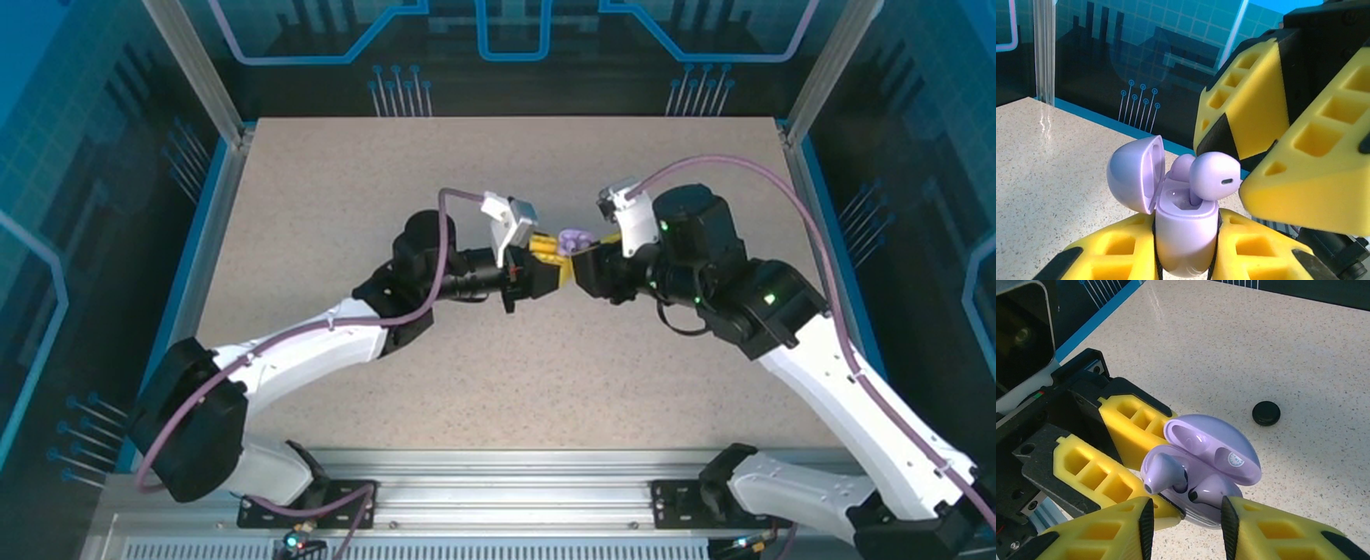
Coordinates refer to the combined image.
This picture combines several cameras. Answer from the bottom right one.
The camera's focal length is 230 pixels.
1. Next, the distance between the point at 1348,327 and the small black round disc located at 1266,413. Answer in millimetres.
279mm.
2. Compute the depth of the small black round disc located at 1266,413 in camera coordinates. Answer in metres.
0.413m.
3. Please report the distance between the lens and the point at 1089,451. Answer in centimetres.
10.4cm.
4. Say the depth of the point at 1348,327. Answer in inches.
18.9in.
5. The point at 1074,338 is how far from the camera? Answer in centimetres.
72.1cm.
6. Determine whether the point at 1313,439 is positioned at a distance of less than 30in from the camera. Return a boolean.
True
